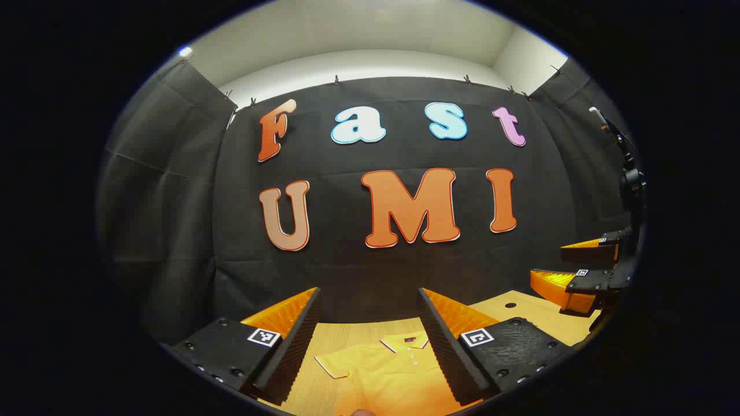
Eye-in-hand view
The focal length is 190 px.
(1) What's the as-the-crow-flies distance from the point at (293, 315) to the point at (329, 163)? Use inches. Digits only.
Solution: 18.4
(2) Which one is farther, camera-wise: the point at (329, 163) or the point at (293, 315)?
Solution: point at (329, 163)
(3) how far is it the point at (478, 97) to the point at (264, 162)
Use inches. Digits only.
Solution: 33.5
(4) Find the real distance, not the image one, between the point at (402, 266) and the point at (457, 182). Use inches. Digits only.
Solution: 12.0
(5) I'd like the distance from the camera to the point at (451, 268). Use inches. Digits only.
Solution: 18.4
